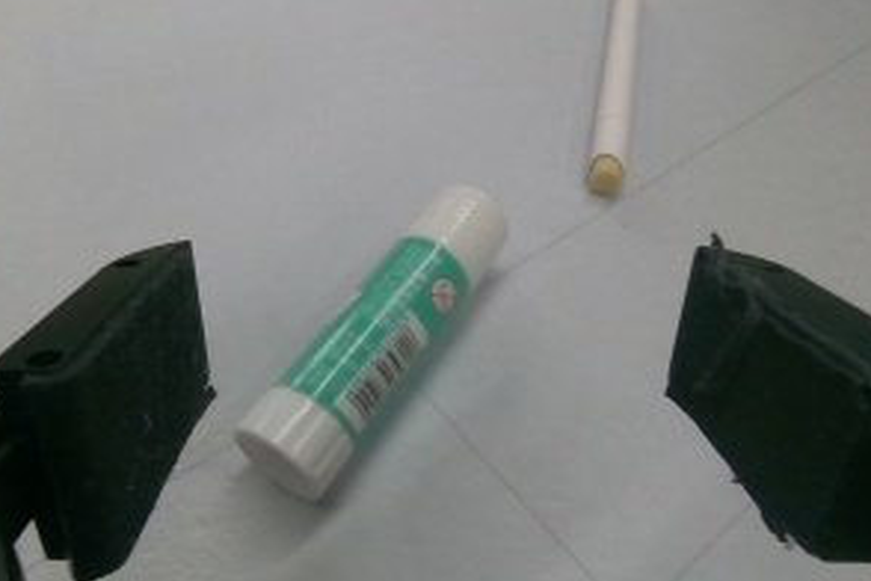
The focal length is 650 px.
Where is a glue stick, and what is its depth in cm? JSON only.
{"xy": [312, 416], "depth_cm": 14.5}
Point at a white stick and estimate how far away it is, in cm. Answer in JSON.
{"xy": [608, 161], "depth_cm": 21.7}
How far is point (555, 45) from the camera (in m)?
0.274
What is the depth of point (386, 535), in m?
0.154
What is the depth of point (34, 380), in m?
0.070
